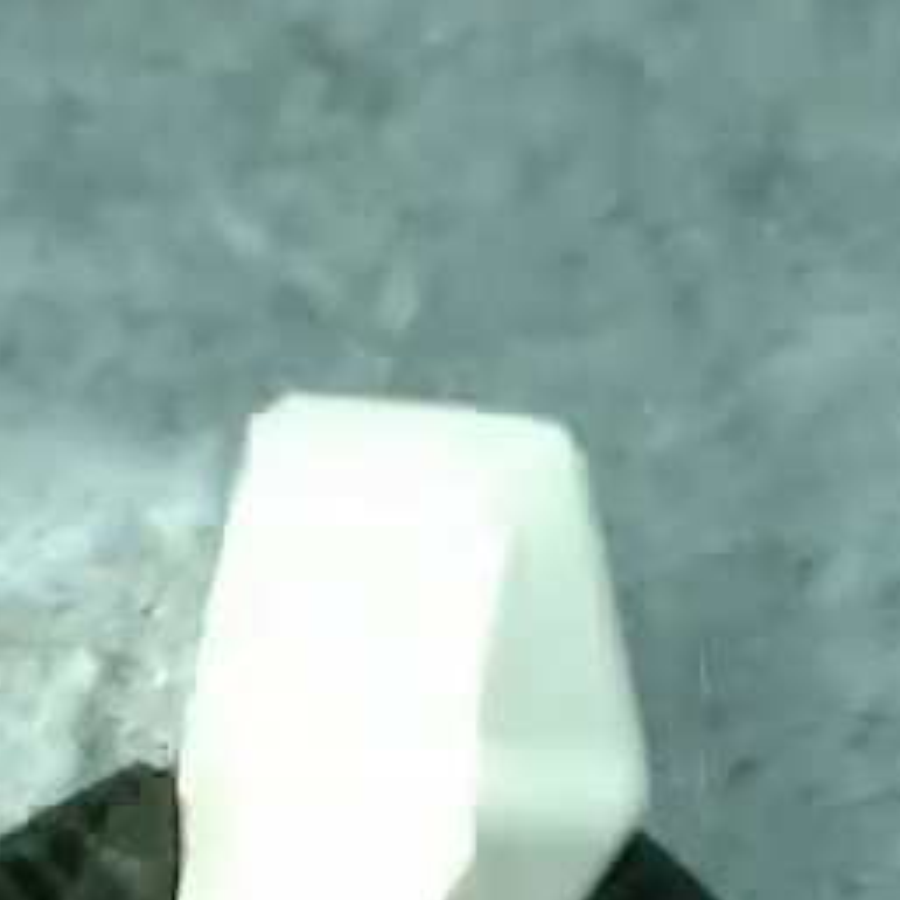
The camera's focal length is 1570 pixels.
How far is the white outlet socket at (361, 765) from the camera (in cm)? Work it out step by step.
Physical size ~ 3.4 cm
Endpoints: (180, 751), (644, 787)
Apparent size = sqrt((644 - 180)**2 + (787 - 751)**2) = 465 px
Depth = focal length * physical size / apparent size = 1570 * 3.4 / 465 = 11.5 cm
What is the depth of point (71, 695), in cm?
13.8
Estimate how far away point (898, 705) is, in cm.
14.0
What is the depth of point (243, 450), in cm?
12.8
